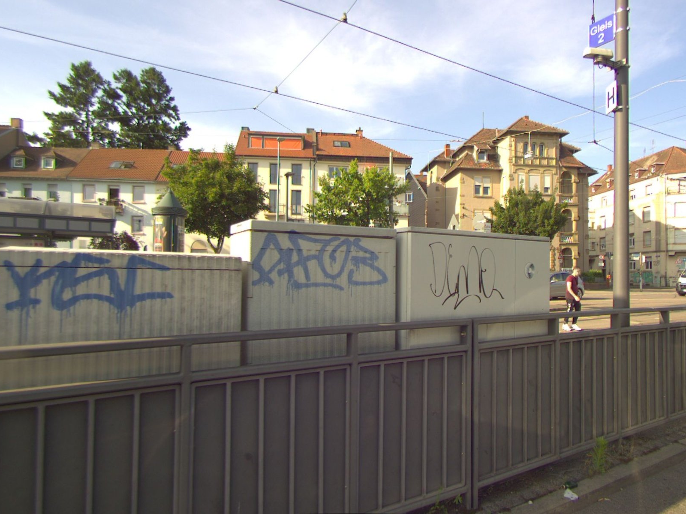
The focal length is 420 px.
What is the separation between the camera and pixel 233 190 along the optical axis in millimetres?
30881

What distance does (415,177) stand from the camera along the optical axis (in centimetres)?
7035

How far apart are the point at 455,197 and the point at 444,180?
4.41 metres

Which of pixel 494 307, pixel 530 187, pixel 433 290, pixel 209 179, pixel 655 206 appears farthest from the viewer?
pixel 655 206

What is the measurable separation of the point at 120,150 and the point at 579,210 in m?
50.4

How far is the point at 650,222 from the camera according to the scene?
5627 centimetres

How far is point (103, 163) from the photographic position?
43.4m

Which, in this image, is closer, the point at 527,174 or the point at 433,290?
the point at 433,290

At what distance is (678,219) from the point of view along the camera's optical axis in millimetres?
53230

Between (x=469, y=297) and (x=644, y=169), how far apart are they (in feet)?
231

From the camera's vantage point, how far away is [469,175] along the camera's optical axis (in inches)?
1786

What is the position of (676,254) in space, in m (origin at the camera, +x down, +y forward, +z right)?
(-0.27, 51.14, 41.35)

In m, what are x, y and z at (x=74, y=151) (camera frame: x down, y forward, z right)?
(-10.54, 45.01, -28.02)

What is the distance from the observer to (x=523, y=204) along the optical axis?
3505 cm

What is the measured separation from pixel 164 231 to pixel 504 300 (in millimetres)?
21459

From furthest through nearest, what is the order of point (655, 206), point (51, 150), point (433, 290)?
point (655, 206) → point (51, 150) → point (433, 290)

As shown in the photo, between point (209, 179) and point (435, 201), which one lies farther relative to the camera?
point (435, 201)

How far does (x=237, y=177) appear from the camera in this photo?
104ft

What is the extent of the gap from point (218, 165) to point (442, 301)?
108 feet

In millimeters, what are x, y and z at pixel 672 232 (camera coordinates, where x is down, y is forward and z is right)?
(-3026, 53759, 42889)

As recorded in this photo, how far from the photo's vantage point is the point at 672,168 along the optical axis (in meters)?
55.0

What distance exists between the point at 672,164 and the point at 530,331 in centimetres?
6162

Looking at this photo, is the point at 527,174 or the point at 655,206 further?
the point at 655,206
